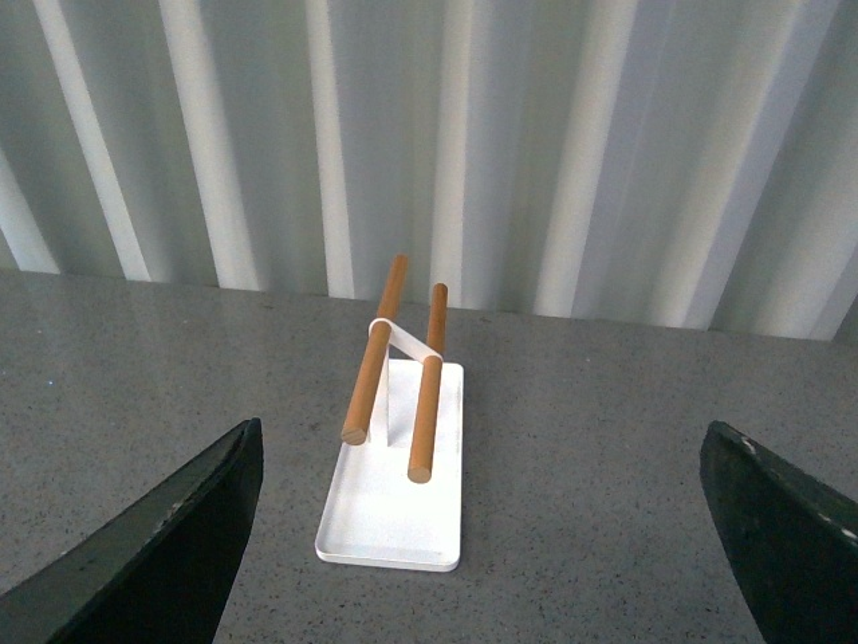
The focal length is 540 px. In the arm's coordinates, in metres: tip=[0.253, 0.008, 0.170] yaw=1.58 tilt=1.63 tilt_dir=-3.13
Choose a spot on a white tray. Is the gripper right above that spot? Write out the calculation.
White tray: at (382, 519)
Where the gripper would land: below the image
Offset right in the image ≈ -0.037 m
Offset up in the image ≈ 0.228 m
Image right, in the arm's axes = (cos(yaw), sin(yaw)) = (cos(1.58), sin(1.58)) = (-0.009, 1.000)
Image up, in the arm's axes = (-sin(yaw), cos(yaw)) = (-1.000, -0.009)
Move = offset right · image right + offset up · image up = -0.037 · (-0.009, 1.000) + 0.228 · (-1.000, -0.009) = (-0.228, -0.039) m
Goal = tip + move = (0.253, 0.008) + (-0.228, -0.039) = (0.025, -0.031) m
Length of the move = √((-0.228)² + (-0.039)²) = 0.231 m
Lined up (within 0.02 m)? 0.231 ≥ 0.02, so no
